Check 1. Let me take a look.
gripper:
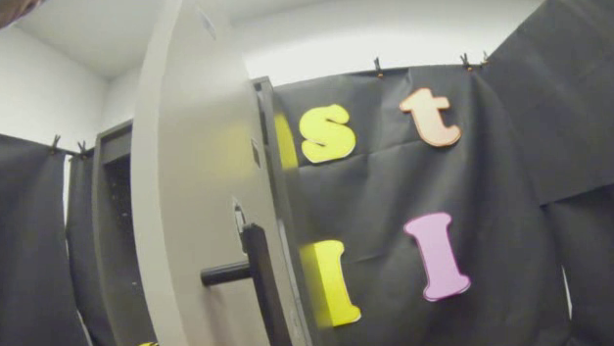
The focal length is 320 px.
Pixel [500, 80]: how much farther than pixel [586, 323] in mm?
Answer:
Roughly 393 mm farther from the camera.
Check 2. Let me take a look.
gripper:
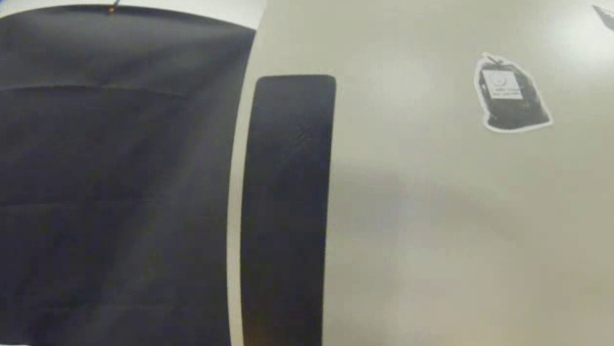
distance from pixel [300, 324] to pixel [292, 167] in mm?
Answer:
66 mm
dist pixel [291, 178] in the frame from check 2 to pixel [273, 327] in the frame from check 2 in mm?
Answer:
~63 mm
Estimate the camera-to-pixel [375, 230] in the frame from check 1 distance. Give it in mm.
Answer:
972 mm from the camera.
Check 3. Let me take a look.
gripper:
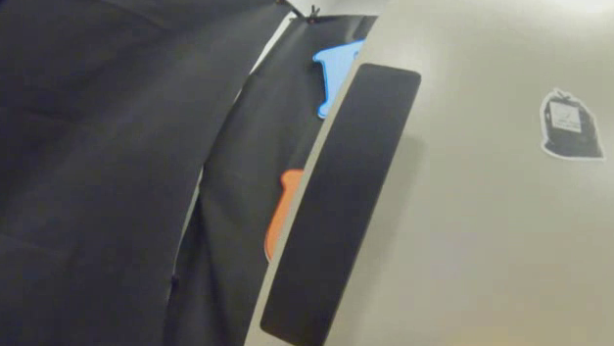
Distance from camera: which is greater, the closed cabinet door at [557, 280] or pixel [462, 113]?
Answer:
Probably pixel [462, 113].
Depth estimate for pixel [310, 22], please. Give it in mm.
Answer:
Close to 1012 mm.
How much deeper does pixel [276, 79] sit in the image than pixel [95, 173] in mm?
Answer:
That's about 320 mm.
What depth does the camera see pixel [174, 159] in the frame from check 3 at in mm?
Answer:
Around 772 mm.
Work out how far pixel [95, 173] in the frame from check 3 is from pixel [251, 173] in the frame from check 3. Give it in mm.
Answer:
409 mm
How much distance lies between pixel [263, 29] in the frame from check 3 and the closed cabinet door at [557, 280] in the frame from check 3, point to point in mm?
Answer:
roughly 1056 mm
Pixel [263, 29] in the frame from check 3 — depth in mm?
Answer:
Roughly 935 mm from the viewpoint.
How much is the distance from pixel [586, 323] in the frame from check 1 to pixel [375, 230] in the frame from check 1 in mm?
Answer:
My estimate is 803 mm.
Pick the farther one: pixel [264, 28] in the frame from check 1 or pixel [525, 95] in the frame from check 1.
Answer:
That would be pixel [264, 28] in the frame from check 1.
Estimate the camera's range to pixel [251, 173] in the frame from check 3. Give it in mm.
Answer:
The depth is 828 mm.
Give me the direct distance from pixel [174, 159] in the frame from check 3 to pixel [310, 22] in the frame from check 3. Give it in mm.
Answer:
It comes to 699 mm.
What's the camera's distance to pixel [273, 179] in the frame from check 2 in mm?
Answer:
It's 115 mm away.
